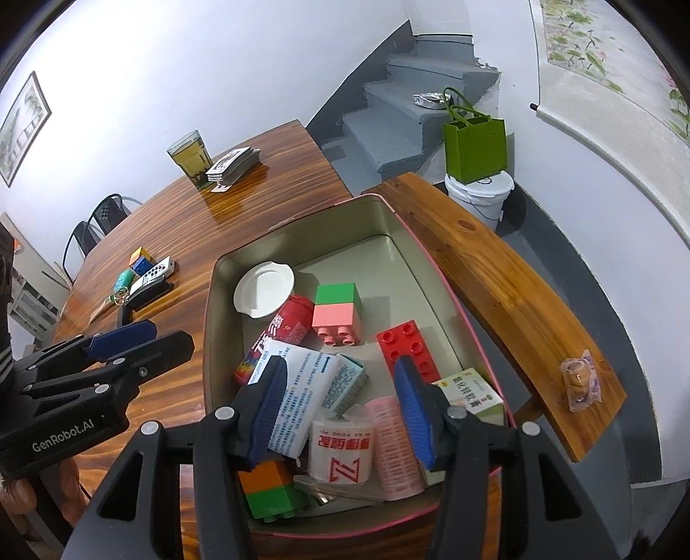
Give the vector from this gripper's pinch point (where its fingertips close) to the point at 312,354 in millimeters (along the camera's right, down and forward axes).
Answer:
(-19, 4, 44)

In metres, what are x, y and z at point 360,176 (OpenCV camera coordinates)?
(0.116, -0.661, 1.373)

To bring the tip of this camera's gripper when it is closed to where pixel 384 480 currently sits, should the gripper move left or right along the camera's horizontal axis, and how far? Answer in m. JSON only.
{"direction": "right", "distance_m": 0.026}

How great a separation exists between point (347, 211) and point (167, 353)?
7.78 inches

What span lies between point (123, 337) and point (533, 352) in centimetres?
63.4

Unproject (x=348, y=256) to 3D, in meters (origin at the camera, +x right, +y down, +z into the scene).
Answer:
(0.009, -0.040, 0.276)

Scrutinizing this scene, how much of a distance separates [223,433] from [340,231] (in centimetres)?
23.0

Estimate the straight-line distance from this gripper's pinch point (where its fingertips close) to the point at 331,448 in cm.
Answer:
4.9

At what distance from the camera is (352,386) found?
0.173 meters

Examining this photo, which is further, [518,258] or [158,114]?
[158,114]

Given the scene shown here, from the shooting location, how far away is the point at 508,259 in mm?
569

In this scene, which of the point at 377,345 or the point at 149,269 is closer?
the point at 377,345

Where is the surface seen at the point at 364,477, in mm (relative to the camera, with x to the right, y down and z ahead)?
(14, 104, 124)

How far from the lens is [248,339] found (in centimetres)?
24.6

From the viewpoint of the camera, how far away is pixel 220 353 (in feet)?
0.656

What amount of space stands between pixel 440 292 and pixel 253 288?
176mm

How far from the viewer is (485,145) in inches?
32.75

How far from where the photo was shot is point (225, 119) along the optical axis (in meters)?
1.460

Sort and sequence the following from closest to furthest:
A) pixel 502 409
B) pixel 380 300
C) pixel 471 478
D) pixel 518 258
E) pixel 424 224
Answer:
pixel 471 478, pixel 502 409, pixel 380 300, pixel 518 258, pixel 424 224

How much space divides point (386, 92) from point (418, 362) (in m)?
1.657

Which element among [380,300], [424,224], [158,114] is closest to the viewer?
[380,300]

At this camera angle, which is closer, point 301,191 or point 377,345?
point 377,345

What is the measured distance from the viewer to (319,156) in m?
0.445

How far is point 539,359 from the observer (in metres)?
0.422

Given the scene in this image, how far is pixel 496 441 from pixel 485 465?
0.016 metres

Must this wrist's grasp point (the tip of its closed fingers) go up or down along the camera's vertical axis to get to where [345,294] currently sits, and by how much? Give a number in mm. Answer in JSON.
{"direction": "up", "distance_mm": 37}

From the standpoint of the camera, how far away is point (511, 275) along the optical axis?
545mm
